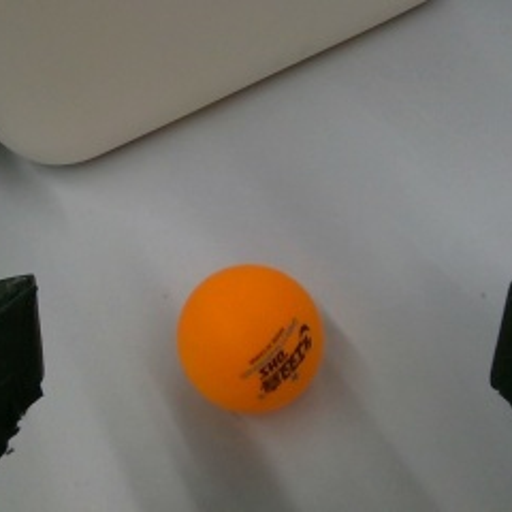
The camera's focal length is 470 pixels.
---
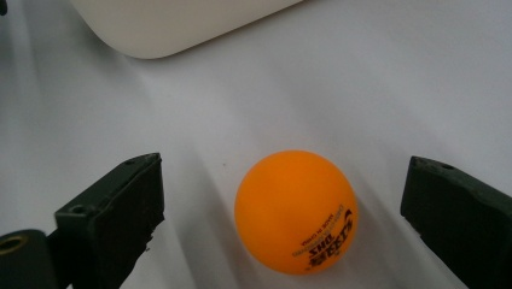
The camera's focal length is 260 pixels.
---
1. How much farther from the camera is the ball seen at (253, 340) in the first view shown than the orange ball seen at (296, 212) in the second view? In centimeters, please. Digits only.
3.9
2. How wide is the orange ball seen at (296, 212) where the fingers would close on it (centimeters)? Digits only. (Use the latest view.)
3.7
